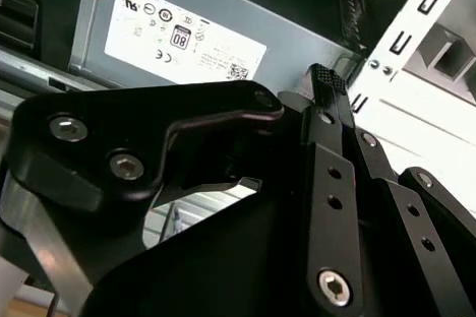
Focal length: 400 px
Prompt: Looking at this picture, how long is the white sticker seen at <155, 36>? Measure in inches.
Response: approx. 3.0 in

Prompt: Quick one: depth of the white sticker seen at <155, 36>? Measure in inches.
Response: approx. 8.1 in

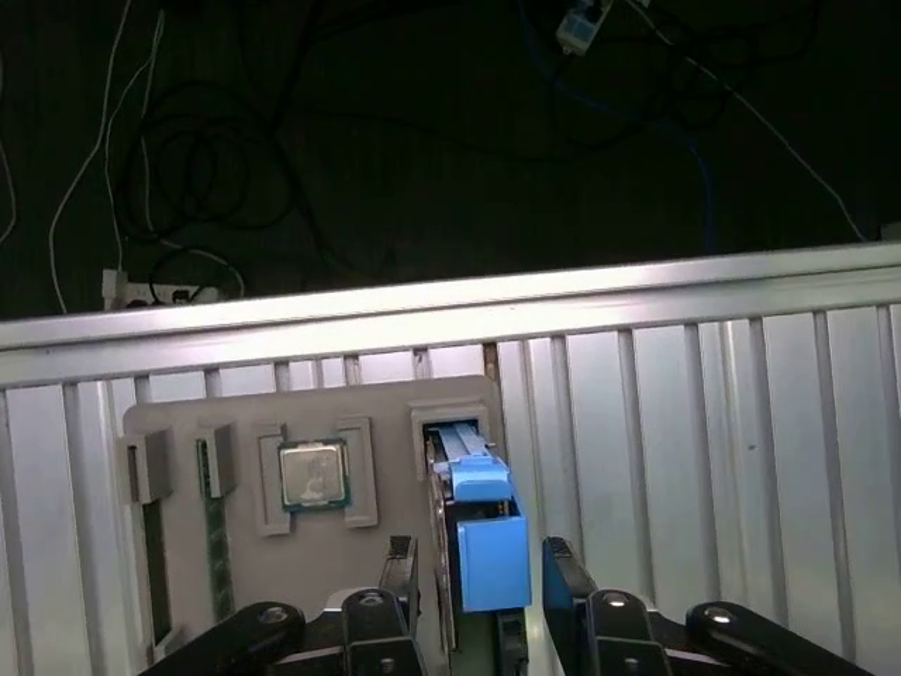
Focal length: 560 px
Prompt: Quick one: depth of the processor chip? Measure in inches.
Response: approx. 11.7 in

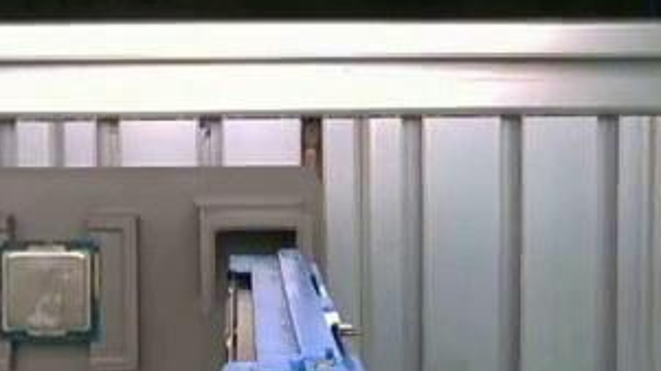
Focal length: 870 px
Prompt: Quick one: depth of the processor chip? Measure in inches.
Response: approx. 12.5 in

